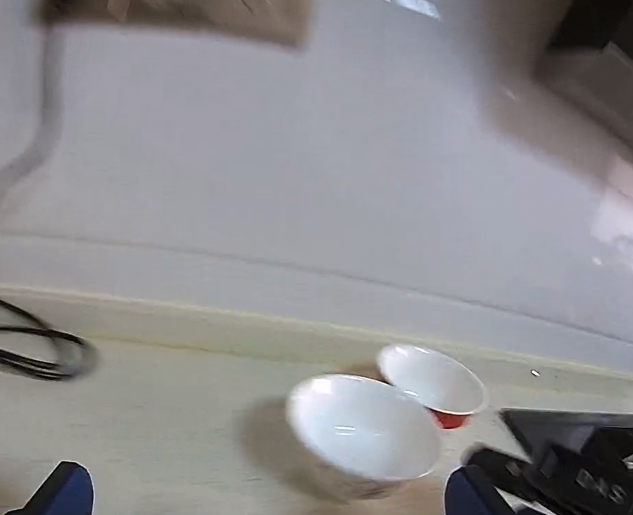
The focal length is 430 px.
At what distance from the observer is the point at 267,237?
1.194ft

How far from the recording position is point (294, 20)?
30.4cm

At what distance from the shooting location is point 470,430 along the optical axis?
35.1 centimetres

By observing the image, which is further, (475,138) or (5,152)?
(475,138)

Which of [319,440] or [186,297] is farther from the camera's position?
[186,297]

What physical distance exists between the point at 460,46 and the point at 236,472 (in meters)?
0.39

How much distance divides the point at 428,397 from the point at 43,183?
0.39 meters

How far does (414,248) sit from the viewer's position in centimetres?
39.3

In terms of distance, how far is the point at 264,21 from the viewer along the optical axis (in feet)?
0.98

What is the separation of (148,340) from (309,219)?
0.583 ft

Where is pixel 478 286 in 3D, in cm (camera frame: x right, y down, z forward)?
(16.7, 2.4, 41.9)

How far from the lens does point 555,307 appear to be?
0.45 m

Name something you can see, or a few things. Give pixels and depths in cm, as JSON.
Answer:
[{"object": "white bowl", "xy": [361, 434], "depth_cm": 29.6}, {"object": "red-banded bowl", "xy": [437, 382], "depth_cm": 37.7}]

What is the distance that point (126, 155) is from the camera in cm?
31.6

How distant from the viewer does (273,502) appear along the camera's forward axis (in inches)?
9.17

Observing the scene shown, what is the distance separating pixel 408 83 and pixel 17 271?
380mm

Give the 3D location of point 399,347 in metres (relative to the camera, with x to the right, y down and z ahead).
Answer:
(0.078, 0.081, 0.386)

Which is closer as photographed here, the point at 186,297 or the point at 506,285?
the point at 186,297
